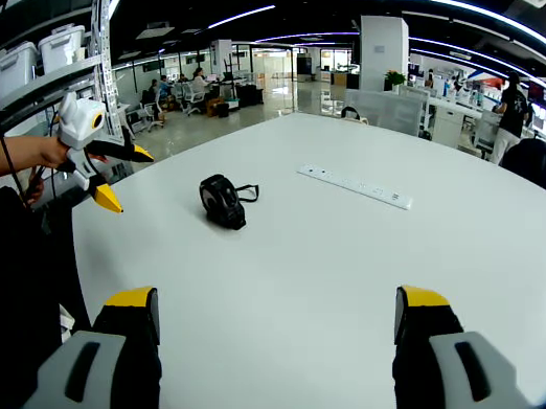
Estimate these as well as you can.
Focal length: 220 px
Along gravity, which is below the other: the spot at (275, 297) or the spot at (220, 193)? The spot at (275, 297)
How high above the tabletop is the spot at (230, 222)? 1.8 cm
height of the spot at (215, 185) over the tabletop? 8.1 cm
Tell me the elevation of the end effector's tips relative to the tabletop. 15.2 cm
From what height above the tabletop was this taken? 26.9 cm
